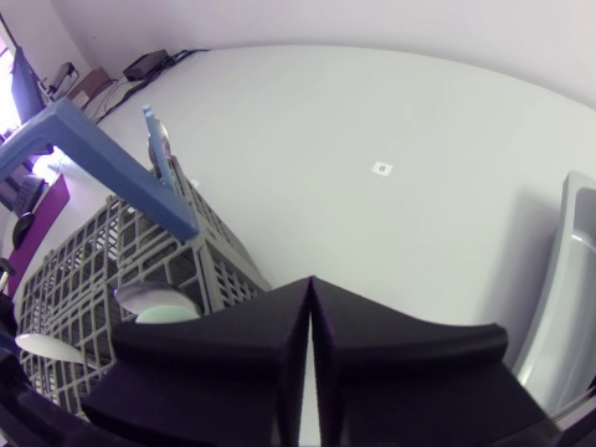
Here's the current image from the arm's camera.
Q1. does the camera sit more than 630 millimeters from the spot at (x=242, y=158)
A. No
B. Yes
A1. A.

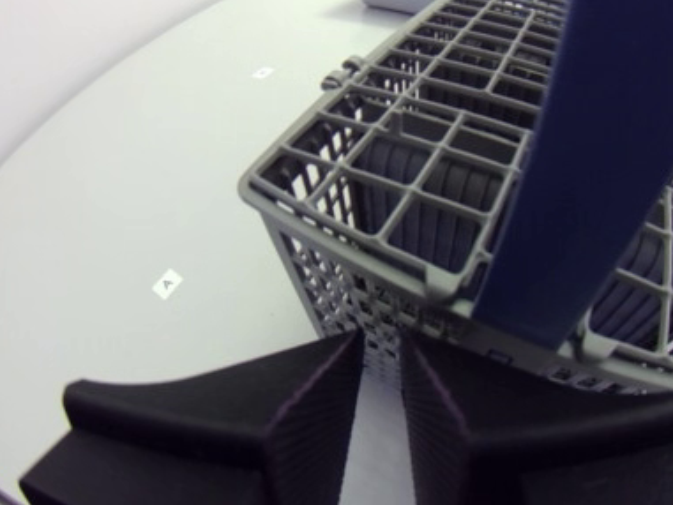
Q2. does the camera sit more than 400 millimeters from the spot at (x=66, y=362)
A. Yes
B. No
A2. B.

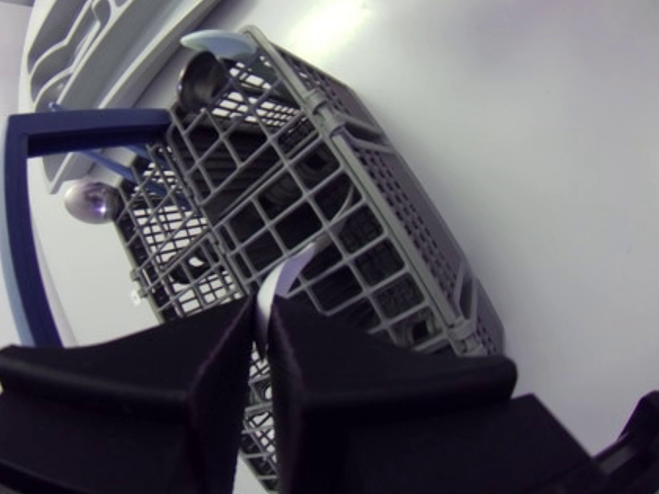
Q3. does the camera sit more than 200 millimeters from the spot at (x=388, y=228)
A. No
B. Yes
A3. A.

